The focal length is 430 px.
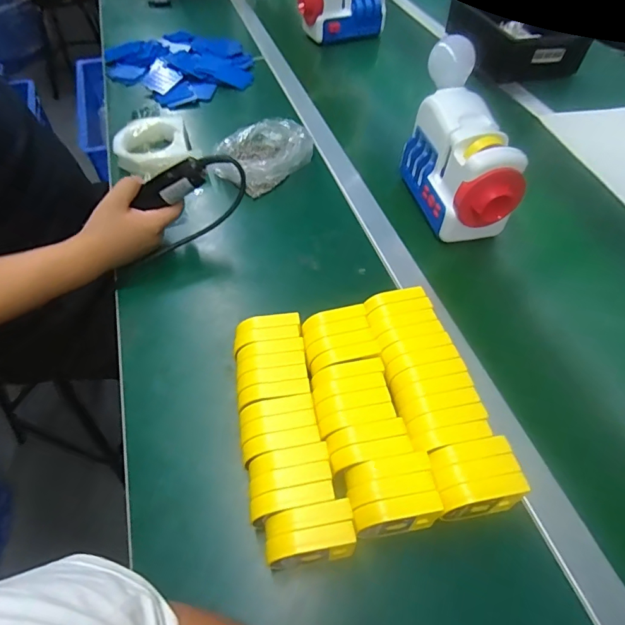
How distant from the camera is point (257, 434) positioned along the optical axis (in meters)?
0.39

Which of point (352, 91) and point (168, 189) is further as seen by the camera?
point (352, 91)

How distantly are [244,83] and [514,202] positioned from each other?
0.60 m

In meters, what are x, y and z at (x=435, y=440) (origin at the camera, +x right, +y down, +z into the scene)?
(0.110, 0.115, 0.385)

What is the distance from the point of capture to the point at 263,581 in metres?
0.36

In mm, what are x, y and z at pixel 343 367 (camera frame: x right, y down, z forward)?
(31, 55, 428)

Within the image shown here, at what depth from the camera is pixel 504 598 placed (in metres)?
0.36

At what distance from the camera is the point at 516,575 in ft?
1.19

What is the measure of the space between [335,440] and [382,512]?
7.0 cm

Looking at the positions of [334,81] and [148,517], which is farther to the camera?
[334,81]

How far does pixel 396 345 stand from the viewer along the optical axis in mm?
443

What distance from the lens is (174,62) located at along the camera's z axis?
886 mm

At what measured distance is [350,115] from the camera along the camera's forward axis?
109.7 centimetres

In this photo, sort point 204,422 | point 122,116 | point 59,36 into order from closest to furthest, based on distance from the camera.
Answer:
1. point 204,422
2. point 122,116
3. point 59,36

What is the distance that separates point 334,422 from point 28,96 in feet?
4.23

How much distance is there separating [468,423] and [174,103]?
0.76 meters

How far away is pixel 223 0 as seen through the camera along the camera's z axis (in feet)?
3.71

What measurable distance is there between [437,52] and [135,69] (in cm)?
63.1

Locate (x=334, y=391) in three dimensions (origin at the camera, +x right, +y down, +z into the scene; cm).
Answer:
(2.1, 7.6, 41.3)

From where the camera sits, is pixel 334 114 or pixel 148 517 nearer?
pixel 148 517

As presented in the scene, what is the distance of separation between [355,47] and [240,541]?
107.2 cm

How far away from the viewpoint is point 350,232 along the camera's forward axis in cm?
62.6

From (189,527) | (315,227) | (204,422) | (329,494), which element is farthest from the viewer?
(315,227)
